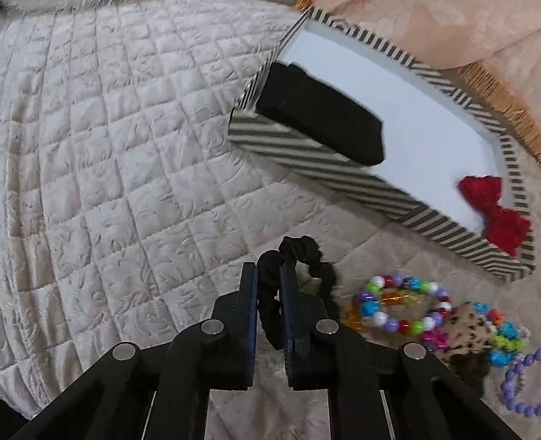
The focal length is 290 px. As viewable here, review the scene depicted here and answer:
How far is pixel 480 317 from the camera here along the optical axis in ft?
0.522

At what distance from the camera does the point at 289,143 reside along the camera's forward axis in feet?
0.600

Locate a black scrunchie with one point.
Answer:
[307, 268]

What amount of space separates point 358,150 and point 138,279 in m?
0.178

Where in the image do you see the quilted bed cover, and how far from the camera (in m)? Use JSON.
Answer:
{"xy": [85, 161], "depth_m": 0.169}

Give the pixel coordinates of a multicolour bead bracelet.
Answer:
[404,310]

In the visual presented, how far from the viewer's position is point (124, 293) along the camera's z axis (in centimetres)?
14.2

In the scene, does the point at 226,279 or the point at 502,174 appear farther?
the point at 502,174

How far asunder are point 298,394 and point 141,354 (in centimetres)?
11.0

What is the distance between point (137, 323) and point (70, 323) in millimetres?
42

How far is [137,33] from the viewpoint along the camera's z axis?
0.778ft

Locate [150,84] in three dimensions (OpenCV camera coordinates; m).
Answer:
(-0.104, -0.116, 0.212)

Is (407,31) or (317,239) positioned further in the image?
(407,31)

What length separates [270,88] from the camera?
19.9 centimetres

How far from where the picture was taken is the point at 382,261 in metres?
0.197

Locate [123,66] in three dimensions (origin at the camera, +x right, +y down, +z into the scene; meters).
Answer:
(-0.137, -0.141, 0.213)

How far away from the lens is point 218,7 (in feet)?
0.971

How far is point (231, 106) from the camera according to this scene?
0.222 meters

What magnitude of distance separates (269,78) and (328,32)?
0.171 m
